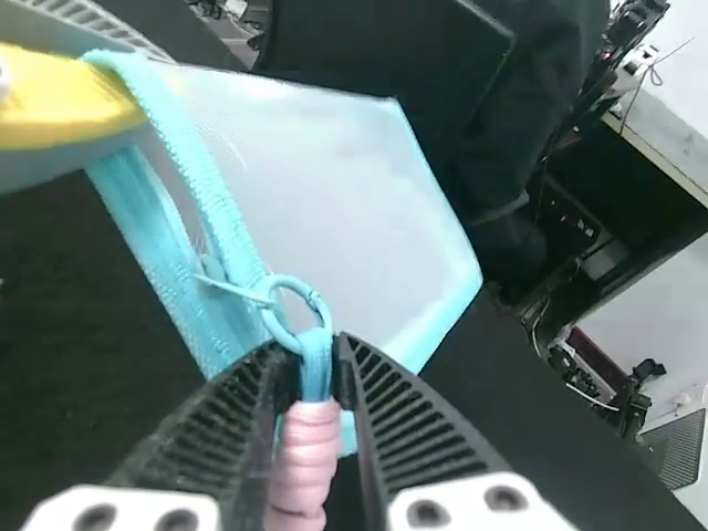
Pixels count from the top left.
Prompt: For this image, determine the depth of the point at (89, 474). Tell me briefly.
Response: The depth is 26.5 centimeters.

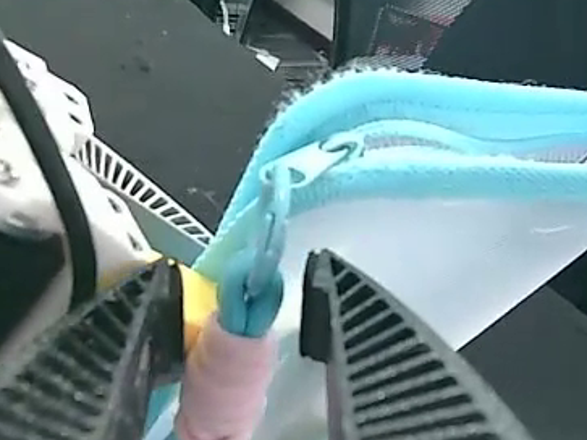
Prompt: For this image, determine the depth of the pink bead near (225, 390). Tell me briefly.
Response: The depth is 14.2 centimeters.

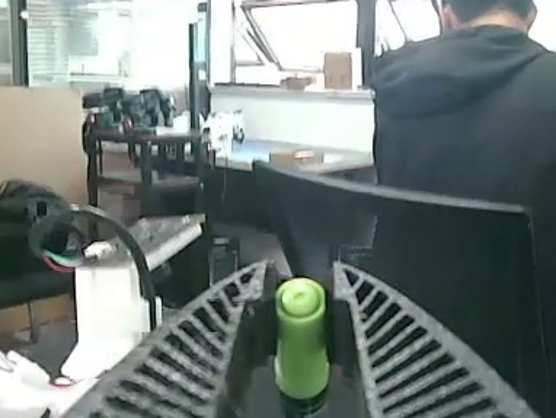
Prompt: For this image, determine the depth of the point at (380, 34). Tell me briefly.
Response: The depth is 245.2 centimeters.

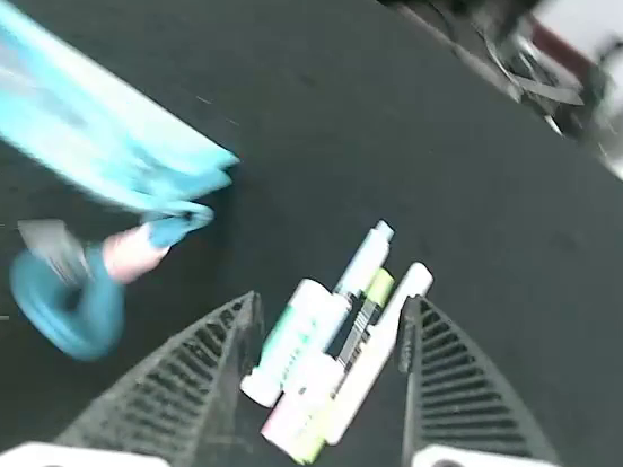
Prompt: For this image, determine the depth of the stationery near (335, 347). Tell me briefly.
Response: The depth is 34.1 centimeters.

